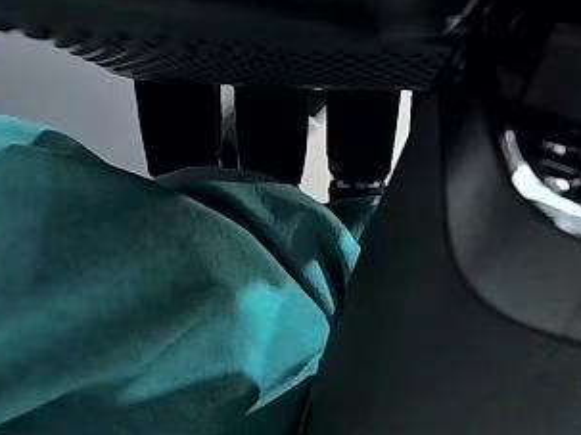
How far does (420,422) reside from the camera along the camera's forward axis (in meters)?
0.07

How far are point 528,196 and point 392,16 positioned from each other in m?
0.02

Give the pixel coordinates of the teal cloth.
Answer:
[8,388]

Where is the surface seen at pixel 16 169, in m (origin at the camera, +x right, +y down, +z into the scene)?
(-0.044, -0.008, 0.099)

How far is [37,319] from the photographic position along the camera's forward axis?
9.0 centimetres

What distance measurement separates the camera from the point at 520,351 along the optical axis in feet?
0.20

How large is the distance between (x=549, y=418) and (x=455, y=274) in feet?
0.07

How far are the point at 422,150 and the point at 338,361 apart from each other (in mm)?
32

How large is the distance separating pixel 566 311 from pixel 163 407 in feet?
0.19

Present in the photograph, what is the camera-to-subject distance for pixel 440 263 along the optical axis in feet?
0.20

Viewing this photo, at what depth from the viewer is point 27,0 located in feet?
0.22

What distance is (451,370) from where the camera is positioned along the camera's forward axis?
0.07 metres

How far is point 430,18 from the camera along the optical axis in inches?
2.33

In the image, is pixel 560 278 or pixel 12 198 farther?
pixel 12 198

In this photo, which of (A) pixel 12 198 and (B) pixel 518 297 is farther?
(A) pixel 12 198

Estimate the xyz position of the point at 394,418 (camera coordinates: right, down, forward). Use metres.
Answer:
(0.013, 0.025, 0.074)

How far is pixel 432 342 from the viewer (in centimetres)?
6.5
